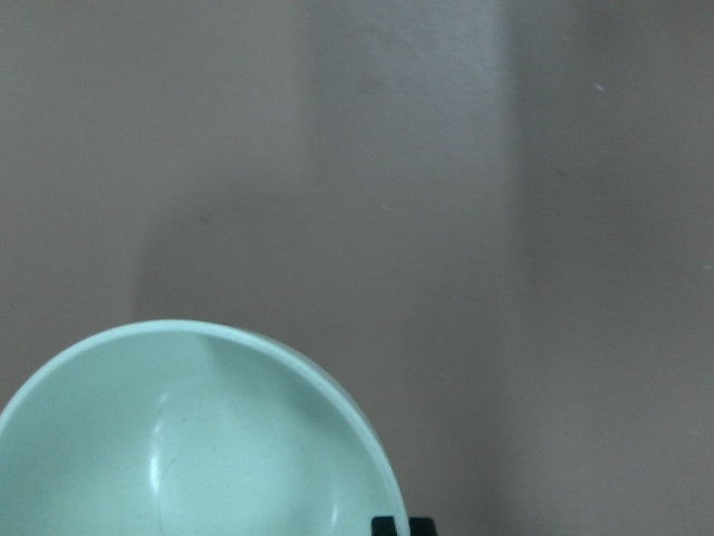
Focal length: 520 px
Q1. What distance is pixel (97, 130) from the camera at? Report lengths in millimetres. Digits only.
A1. 283

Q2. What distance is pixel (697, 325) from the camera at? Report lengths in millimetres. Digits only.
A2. 233

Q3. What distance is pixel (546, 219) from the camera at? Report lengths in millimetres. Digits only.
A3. 245

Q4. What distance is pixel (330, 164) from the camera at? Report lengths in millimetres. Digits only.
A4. 262

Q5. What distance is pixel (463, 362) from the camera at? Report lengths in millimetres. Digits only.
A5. 250

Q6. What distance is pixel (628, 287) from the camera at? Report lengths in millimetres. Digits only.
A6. 238

